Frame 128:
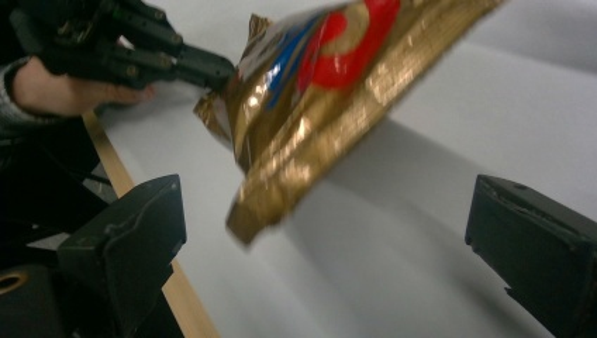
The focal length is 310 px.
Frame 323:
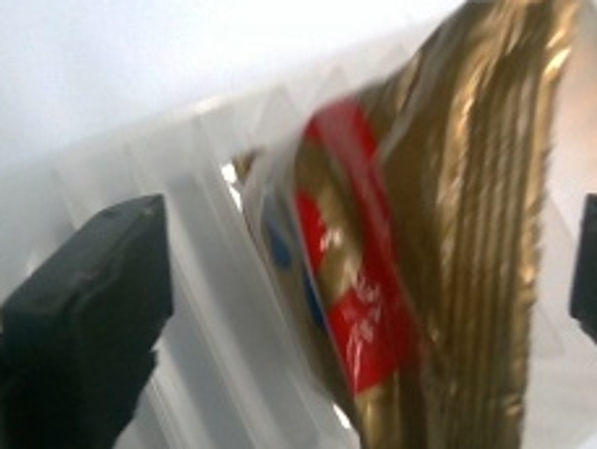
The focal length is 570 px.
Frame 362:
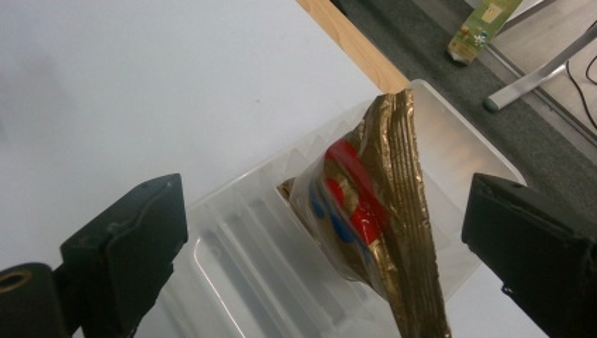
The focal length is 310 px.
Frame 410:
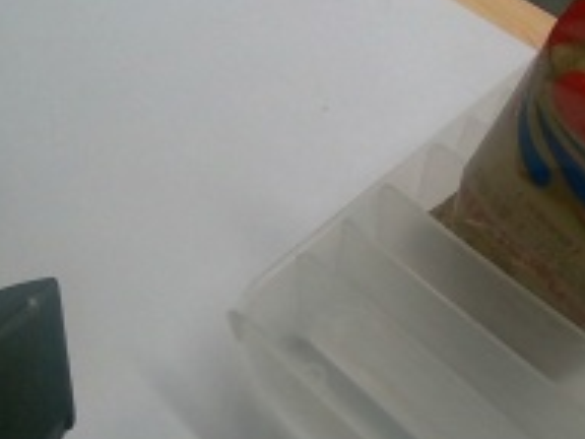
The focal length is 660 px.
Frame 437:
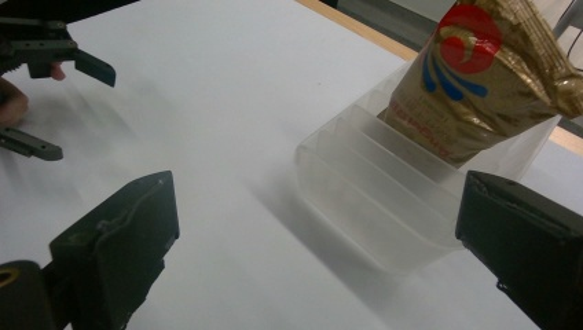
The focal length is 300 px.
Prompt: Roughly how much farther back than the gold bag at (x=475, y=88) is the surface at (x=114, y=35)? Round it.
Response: Around 26 cm

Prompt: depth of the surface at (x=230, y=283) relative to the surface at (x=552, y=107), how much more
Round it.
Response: Around 10 cm

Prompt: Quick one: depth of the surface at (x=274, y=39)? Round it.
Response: Around 45 cm

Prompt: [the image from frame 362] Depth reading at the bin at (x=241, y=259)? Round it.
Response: Around 26 cm

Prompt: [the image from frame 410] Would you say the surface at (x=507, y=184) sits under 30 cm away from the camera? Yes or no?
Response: Yes

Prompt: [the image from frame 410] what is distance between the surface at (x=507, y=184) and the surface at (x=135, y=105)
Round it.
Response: Around 24 cm

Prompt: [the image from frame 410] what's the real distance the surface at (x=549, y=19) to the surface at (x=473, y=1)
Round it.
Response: Around 5 cm

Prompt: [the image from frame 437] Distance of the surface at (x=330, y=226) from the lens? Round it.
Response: Around 28 cm

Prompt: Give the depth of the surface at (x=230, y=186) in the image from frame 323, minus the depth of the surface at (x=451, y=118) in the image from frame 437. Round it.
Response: 4 cm

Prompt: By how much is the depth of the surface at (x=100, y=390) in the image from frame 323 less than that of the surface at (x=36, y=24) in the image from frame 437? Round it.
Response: 20 cm

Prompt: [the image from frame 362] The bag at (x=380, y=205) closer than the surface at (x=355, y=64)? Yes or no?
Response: Yes

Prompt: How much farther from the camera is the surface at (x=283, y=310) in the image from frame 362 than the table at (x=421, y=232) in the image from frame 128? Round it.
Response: 11 cm

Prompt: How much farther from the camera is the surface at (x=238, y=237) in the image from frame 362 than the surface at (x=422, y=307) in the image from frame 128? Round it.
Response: 14 cm

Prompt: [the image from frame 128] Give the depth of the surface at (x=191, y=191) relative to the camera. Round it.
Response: Around 22 cm

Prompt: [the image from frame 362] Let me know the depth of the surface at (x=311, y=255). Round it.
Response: Around 27 cm

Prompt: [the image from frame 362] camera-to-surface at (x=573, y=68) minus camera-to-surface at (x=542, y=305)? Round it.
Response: Around 132 cm

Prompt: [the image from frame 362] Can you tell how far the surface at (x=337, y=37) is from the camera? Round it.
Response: Around 40 cm

